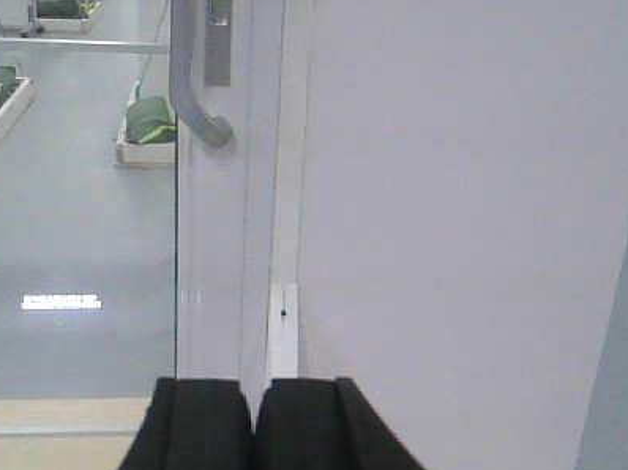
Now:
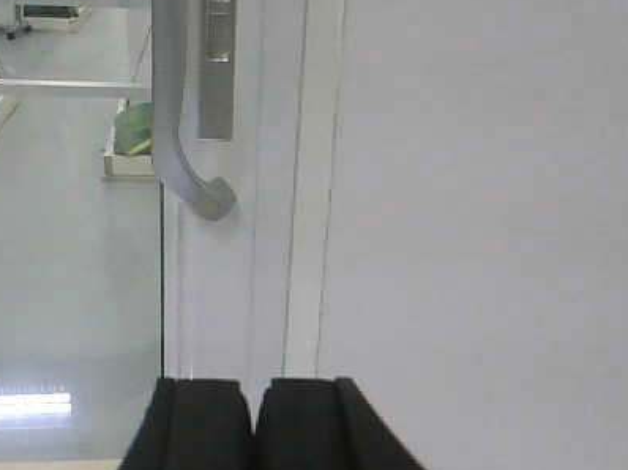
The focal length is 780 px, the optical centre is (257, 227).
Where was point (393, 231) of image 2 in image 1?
[355, 160]
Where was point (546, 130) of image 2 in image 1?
[473, 81]
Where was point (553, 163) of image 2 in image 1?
[479, 107]
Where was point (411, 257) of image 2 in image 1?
[369, 182]
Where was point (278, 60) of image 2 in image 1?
[265, 24]
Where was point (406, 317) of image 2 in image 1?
[367, 231]
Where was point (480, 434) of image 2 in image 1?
[428, 329]
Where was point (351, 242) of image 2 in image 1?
[322, 169]
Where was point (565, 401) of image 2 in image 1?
[496, 303]
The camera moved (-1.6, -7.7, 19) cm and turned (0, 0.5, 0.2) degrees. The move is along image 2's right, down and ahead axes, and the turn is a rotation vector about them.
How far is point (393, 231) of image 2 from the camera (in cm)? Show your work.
Match in image 1: (355, 160)
Lens distortion: small
Corrected for the turn = (355, 160) rotated by (0, -0.5, -0.2) degrees = (348, 160)
Shift in y = 160 − 231 = -71 px
Pixels from centre = 160 − 227 = -67 px
Depth = (focal length × move down − pixels from centre × move ahead) / shift = (780 × (-7.7) − (-67) × 19) / (-71) = (-6006 − (-1273)) / (-71) = -4733 / (-71) = 66.7 cm
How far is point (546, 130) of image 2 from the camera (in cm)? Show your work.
Match in image 1: (473, 81)
Lens distortion: small
Corrected for the turn = (473, 81) rotated by (0, -0.5, -0.2) degrees = (465, 81)
Shift in x = 465 − 546 = -81 px
Pixels from centre = 465 − 257 = 208 px
Depth = (focal length × move right − pixels from centre × move ahead) / shift = (780 × (-1.6) − 208 × 19) / (-81) = (-1248 − 3952) / (-81) = -5200 / (-81) = 64.2 cm
